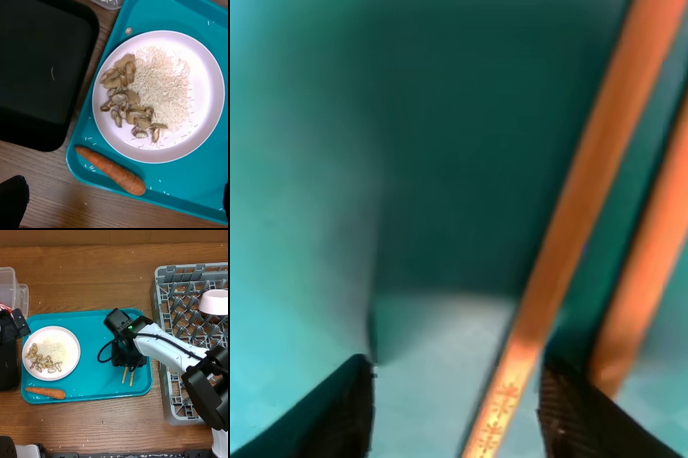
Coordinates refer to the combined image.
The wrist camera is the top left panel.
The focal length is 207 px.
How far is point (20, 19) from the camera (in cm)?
25.5
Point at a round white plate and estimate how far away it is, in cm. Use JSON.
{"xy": [201, 95], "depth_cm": 30.5}
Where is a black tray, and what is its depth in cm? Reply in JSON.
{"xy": [0, 63], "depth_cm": 26.7}
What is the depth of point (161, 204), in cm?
34.3
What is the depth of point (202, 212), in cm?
36.2
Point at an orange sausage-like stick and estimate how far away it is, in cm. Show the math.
Position in the image: (110, 170)
Edge pixels: (77, 147), (144, 192)
Apparent span = √((144 − 77)² + (192 − 147)²) = 81 px
Actual span ≈ 12.5 cm
Distance = focal length × actual span ÷ apparent span = 207 × 12.5 ÷ 81 = 31.9 cm
